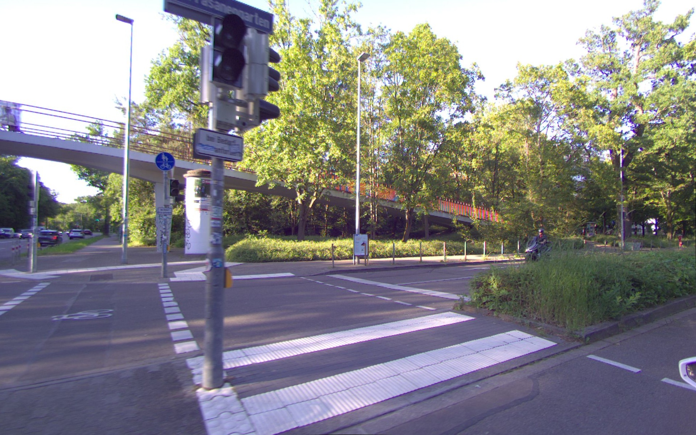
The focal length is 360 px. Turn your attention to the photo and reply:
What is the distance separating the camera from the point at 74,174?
64.6m

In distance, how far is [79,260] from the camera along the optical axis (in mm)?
14355

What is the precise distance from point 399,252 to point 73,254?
15.6 metres

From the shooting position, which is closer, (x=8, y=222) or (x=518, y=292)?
(x=518, y=292)

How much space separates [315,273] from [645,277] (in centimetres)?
864

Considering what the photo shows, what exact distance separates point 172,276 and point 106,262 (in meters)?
4.62

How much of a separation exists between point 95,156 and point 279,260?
11.8 metres

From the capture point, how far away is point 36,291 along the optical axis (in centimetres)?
851

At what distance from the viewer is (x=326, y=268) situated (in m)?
13.1

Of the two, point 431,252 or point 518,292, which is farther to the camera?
point 431,252

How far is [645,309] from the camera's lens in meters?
5.90

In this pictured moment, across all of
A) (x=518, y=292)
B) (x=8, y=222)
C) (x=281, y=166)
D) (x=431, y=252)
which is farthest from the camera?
(x=8, y=222)

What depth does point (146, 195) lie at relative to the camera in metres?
32.1

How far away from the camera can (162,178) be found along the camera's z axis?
20520 mm

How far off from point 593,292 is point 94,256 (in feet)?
59.6

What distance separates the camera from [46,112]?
1663 centimetres

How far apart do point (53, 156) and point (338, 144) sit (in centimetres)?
1524

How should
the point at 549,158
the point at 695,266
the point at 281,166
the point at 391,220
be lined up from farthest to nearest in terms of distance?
the point at 391,220, the point at 549,158, the point at 281,166, the point at 695,266

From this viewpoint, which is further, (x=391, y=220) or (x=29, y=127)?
(x=391, y=220)

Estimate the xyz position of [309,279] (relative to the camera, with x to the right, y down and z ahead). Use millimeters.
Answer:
(-1231, 1720, 10737)

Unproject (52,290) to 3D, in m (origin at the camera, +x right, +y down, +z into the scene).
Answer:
(-7.28, 1.64, 8.71)

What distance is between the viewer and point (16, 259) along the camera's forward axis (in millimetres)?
14931

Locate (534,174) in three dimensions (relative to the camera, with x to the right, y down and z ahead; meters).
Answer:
(15.90, -3.78, 30.90)
